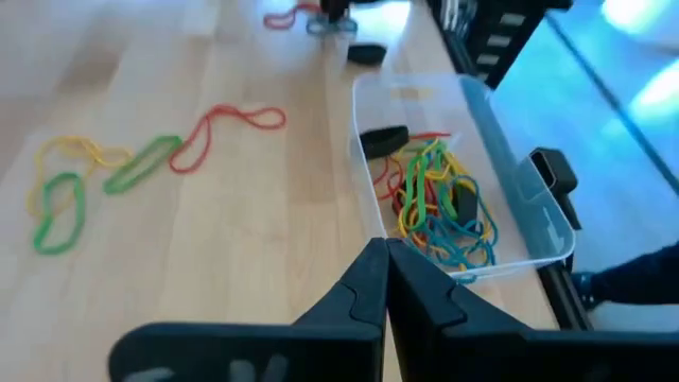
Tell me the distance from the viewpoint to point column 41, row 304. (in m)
That's 0.239 m.
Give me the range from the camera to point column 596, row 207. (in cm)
It's roughly 145.3 cm from the lens.
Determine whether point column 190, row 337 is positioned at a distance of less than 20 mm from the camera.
nope
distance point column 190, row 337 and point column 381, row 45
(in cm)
Close to 47.3 cm.
